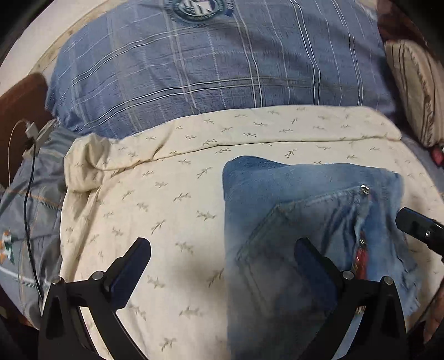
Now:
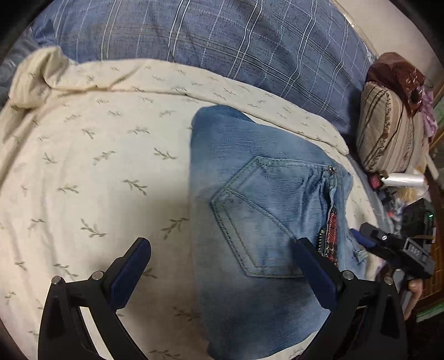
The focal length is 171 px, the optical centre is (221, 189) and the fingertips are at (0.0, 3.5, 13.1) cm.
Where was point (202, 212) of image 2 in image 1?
[231, 267]
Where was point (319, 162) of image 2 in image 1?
[350, 185]
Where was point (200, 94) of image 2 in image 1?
[230, 140]
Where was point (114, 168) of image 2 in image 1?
[167, 234]
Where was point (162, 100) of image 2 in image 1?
[197, 158]
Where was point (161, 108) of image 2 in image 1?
[198, 167]
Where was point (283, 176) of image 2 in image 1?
[304, 218]
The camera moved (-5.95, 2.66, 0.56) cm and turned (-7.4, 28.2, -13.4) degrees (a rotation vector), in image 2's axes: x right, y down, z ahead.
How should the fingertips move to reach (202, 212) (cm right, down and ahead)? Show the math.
In image 1: (231, 267)
Lens distortion: small
Without the rotation = (231, 267) rotated by (7.4, -28.2, 13.4) degrees = (126, 239)
Disparity in x = 126 − 202 = -76 px
Pixels from centre = 126 − 221 = -95 px
Depth = (focal length × move right − pixels from centre × move ahead) / disparity = (171 × (-5.95) − (-95) × 0.56) / (-76) = (-1017.45 − (-53.2)) / (-76) = -964.25 / (-76) = 12.7 cm
Right of the camera = (x − centre x) × depth / focal length = (202 − 221) × 12.7 / 171 = -1.4 cm
Down from the camera = (y − centre y) × depth / focal length = (212 − 189) × 12.7 / 171 = 1.7 cm
Offset = (right, down, depth) − fingertips = (-1.4, 1.7, 12.7) − (0.0, 3.5, 13.1) = (-1.4, -1.8, -0.4) cm
If I closed now, would that point be between the fingertips? maybe
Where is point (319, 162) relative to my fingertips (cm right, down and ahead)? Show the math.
In image 1: (350, 185)
Lens distortion: too large to triangulate
Depth by eye ≈ 15.8 cm
Right of the camera ≈ 10.4 cm
Down from the camera ≈ -2.9 cm
Offset = (right, down, depth) − fingertips = (10.4, -2.9, 15.8) − (0.0, 3.5, 13.1) = (10.4, -6.4, 2.7) cm
If I closed now, would that point be between the fingertips? no
